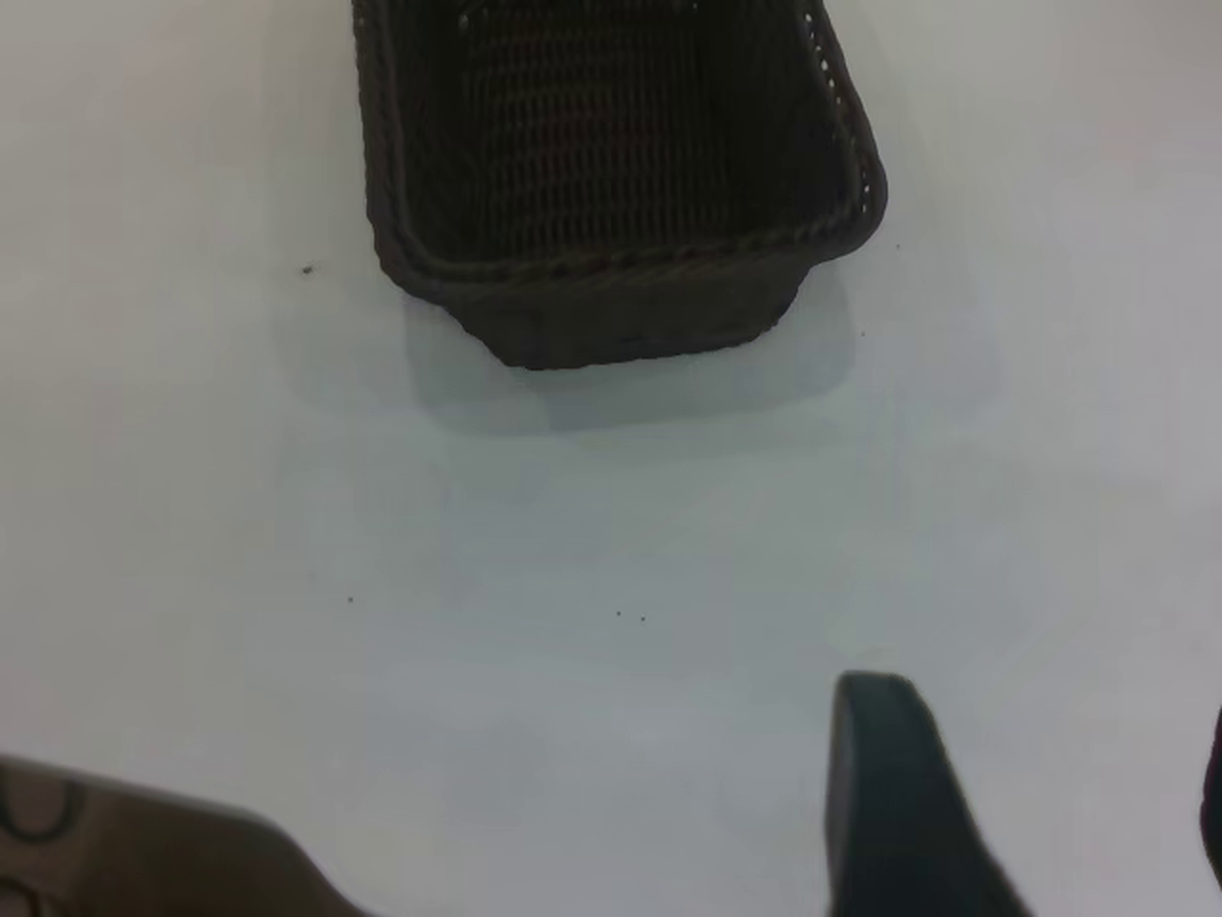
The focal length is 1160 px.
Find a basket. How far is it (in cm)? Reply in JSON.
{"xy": [613, 180], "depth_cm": 55.7}
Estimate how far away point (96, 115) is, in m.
0.594
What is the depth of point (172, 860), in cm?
41.3
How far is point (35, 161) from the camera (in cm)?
57.8
